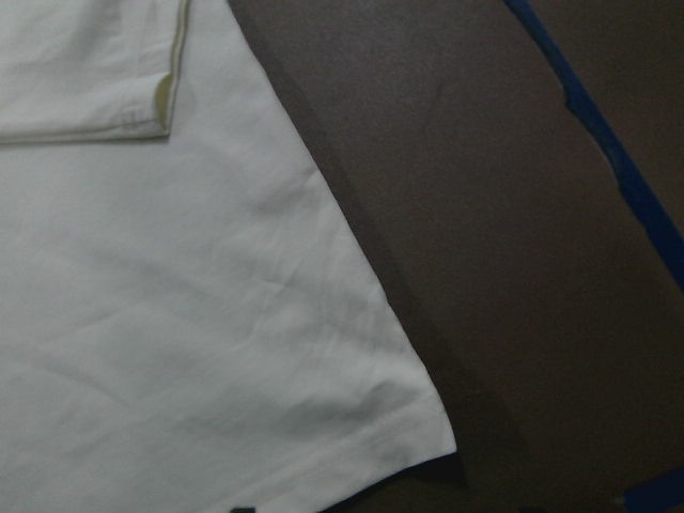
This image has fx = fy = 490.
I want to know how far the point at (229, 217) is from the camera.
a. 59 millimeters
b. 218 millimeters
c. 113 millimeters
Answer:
b.
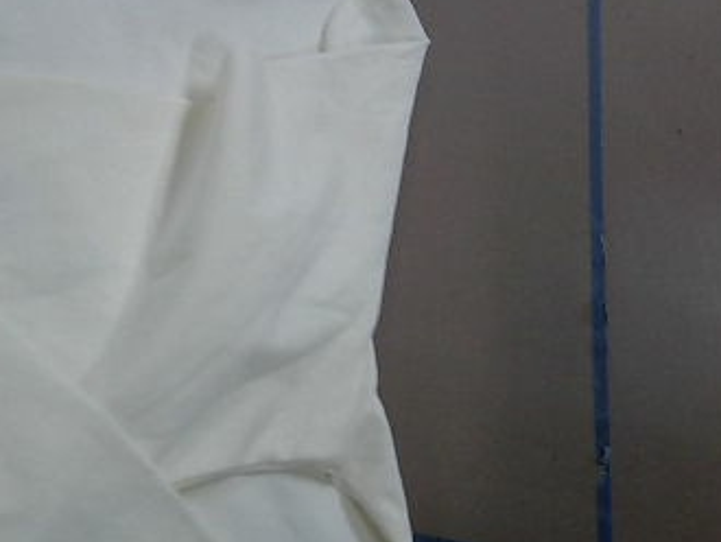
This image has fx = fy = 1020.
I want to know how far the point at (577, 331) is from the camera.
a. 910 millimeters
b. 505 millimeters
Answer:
b.
